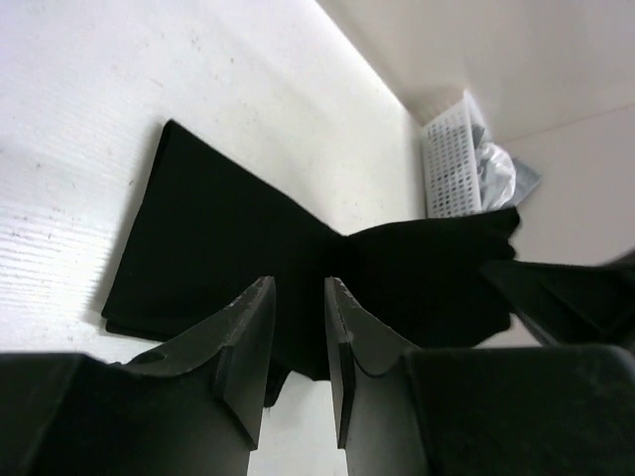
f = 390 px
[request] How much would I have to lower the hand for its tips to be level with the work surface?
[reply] 15.0 centimeters
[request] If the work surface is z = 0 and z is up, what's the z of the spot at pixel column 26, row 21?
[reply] 0.0 centimeters
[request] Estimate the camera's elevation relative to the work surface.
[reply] 24.4 centimeters
